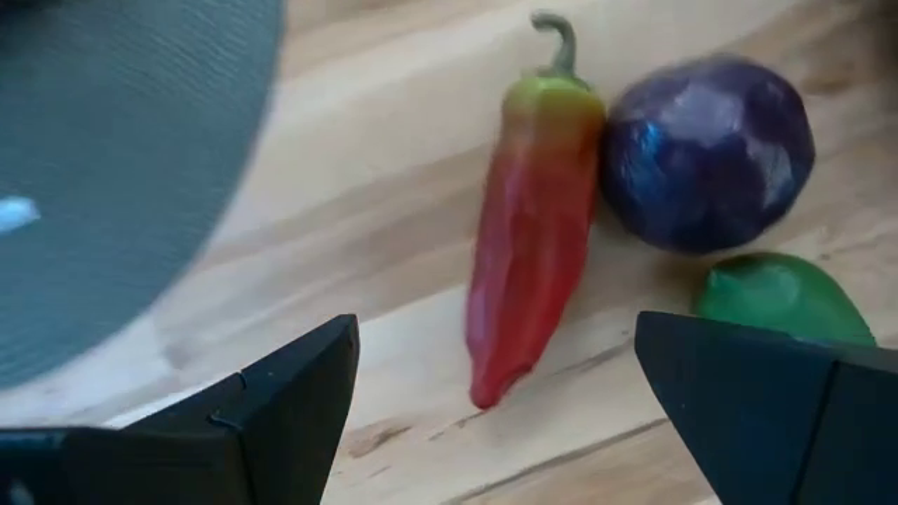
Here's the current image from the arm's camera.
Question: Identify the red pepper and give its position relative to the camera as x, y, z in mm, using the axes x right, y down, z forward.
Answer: (24, -5, 160)

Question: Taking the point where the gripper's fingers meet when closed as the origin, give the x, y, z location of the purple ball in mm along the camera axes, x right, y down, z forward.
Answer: (63, -49, 25)

